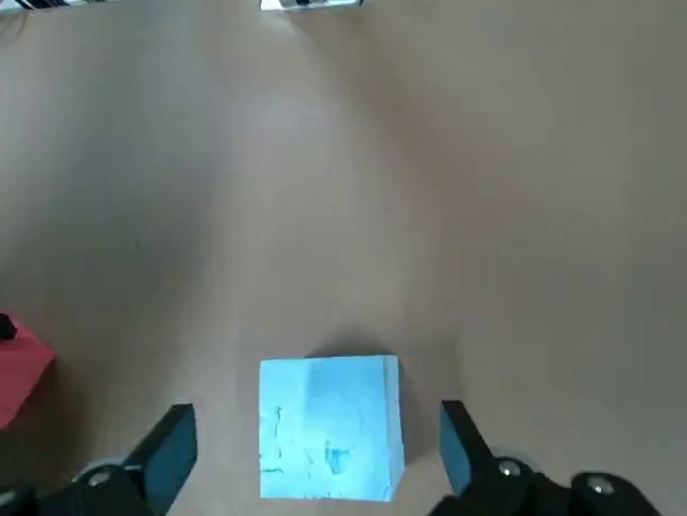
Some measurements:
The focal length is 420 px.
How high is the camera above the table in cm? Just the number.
24.3
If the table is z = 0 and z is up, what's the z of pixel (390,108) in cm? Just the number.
0.0
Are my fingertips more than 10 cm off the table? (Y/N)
N
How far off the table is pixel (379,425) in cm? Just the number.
6.0
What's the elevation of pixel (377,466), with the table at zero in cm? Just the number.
6.1
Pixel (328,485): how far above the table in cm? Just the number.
6.1
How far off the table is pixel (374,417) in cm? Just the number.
6.1
